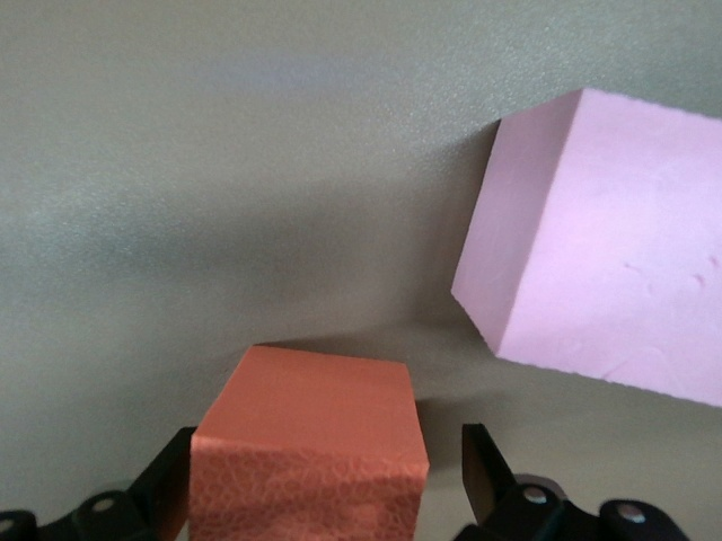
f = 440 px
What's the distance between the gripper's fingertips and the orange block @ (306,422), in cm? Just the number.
4.9
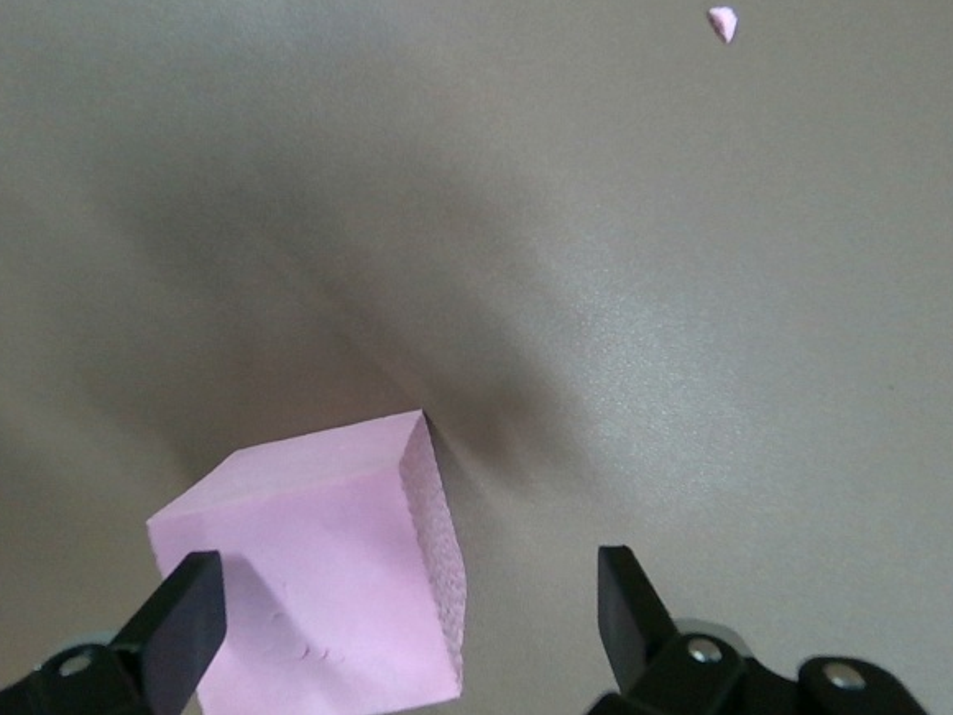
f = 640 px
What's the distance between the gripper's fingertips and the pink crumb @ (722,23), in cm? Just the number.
17.8
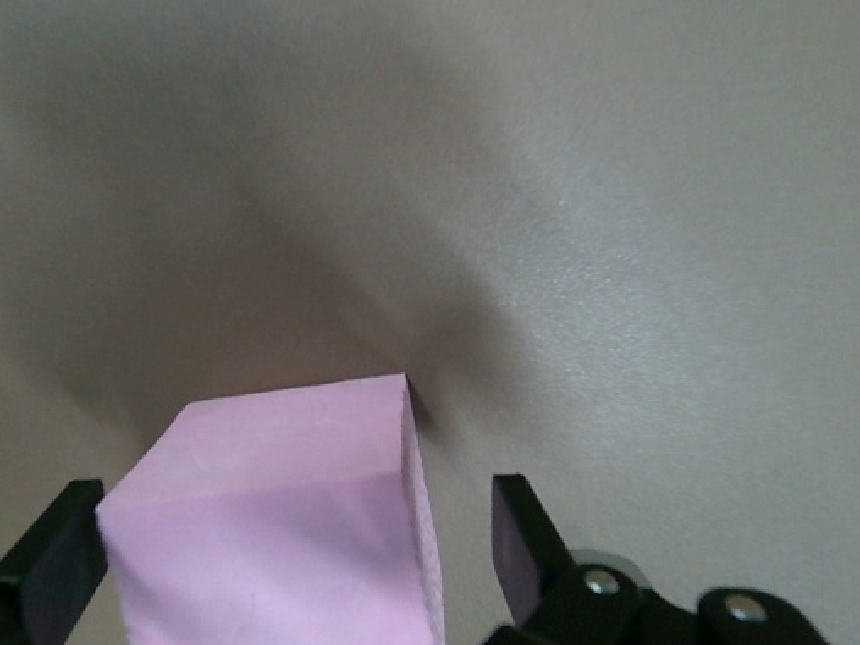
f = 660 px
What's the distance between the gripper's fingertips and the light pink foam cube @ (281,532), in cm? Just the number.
4.0
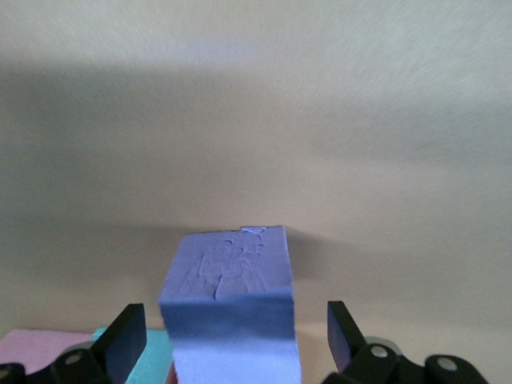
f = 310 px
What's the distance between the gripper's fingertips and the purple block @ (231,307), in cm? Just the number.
2.7
